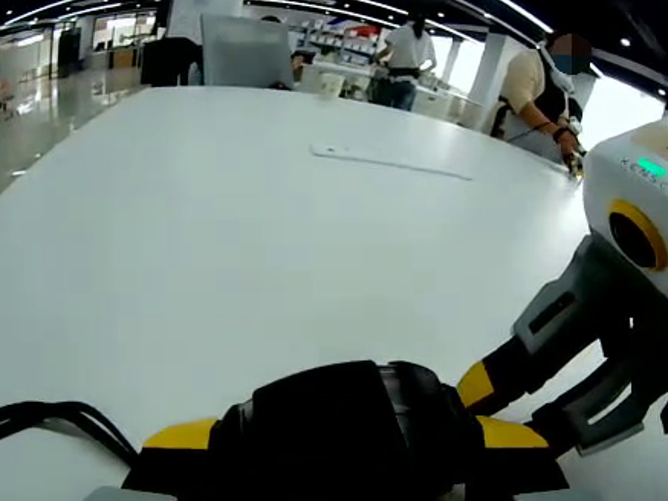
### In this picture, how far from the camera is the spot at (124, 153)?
approx. 385 millimetres

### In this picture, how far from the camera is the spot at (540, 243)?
approx. 411 millimetres

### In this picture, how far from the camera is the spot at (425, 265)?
approx. 296 millimetres

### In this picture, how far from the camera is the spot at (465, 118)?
approx. 5025 millimetres

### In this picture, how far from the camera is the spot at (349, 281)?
approx. 254 millimetres

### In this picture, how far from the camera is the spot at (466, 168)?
approx. 632 millimetres

